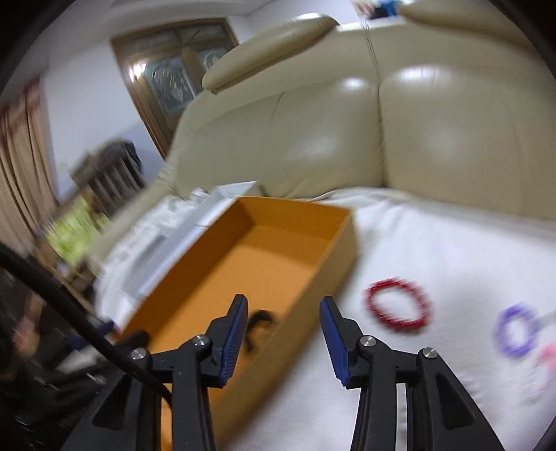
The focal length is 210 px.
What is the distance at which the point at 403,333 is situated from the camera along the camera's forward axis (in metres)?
0.15

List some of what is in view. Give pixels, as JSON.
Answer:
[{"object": "red bead bracelet", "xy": [398, 307]}]

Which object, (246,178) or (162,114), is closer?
(246,178)

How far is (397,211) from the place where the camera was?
276 millimetres

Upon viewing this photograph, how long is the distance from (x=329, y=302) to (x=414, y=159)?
0.980 ft

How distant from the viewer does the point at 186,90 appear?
221.4 centimetres

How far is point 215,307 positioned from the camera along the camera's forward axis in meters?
0.26

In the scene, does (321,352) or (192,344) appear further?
(321,352)

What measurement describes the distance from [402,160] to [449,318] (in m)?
0.26

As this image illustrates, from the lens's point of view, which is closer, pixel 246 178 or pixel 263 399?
pixel 263 399

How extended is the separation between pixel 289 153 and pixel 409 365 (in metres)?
0.40

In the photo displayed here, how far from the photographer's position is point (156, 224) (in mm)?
609

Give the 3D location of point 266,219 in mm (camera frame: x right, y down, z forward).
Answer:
(-24, -40, 331)

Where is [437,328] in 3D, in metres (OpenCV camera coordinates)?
(0.135, 0.073, 0.138)

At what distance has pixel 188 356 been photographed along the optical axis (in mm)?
66

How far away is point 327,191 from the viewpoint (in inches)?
14.90

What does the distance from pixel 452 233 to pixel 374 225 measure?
0.360 feet

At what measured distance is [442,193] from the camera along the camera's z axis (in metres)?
0.25
